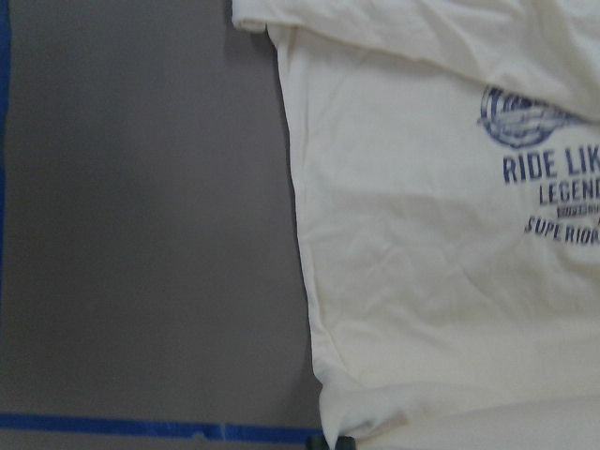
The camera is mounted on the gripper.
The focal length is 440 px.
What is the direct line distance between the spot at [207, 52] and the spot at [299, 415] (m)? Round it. 0.25 m
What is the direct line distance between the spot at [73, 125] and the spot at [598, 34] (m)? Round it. 0.35 m
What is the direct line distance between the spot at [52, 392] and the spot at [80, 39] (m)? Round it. 0.24 m
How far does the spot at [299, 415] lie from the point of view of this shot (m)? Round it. 0.29 m
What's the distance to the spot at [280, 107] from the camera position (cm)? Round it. 29 cm
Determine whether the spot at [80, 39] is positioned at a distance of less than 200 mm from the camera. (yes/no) no
